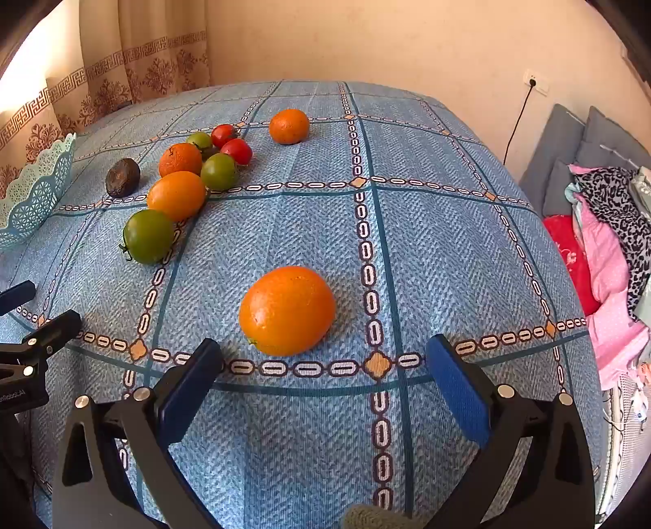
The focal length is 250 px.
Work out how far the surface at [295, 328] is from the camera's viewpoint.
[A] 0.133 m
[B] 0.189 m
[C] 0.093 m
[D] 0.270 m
[C]
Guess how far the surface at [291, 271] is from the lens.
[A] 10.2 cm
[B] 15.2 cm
[A]
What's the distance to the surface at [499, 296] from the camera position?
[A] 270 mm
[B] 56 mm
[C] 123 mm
[C]
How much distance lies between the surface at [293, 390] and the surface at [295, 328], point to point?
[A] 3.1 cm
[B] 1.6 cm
[A]
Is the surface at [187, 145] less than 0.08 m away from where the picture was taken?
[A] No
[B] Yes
[A]
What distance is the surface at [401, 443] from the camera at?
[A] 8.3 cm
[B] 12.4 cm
[A]
